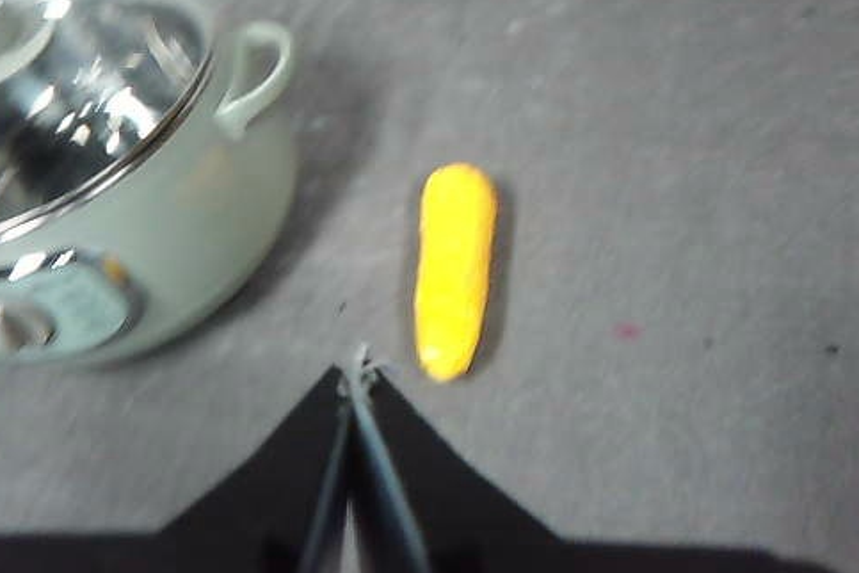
<question>I need to know whether the corn is less than 10 cm from the hand's fingertips. (Y/N)</question>
<answer>N</answer>
<question>Estimate how much forward motion is left before the fingertips draw level with the pot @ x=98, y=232.</question>
<answer>around 26.5 cm</answer>
<question>Relative to where the hand is now, is the pot left or right?</question>
<answer>left</answer>
